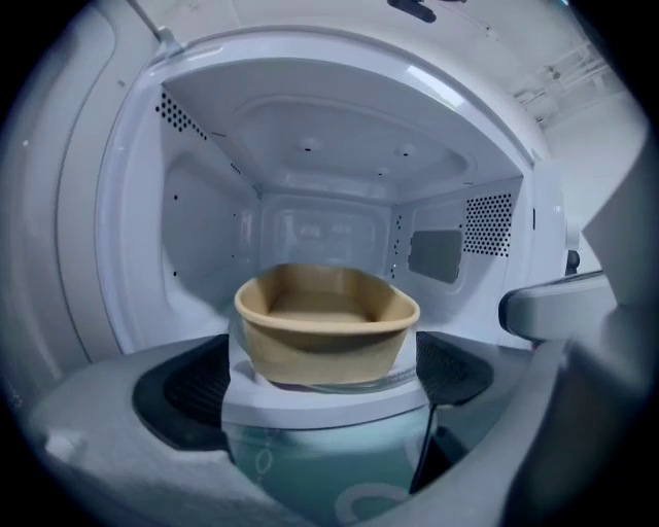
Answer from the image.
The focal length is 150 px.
Q1. Say whether the point at column 379, row 254 is located less than 50 cm from the camera that shot this.
a) Yes b) No
A1. a

Q2. Next: the point at column 395, row 274 or the point at column 280, row 179, which is closer to the camera?
a) the point at column 280, row 179 b) the point at column 395, row 274
A2. a

Q3. What's the depth to the point at column 293, row 183?
a) 9.8 cm b) 24.8 cm c) 39.5 cm d) 15.6 cm
A3. b

Q4. How far away does the point at column 443, row 244 sit from the point where this was shot?
a) 20.1 cm b) 36.3 cm c) 11.2 cm d) 6.2 cm
A4. a

Q5. Estimate depth: the point at column 227, row 186.
a) 5.4 cm b) 9.4 cm c) 16.3 cm
A5. c

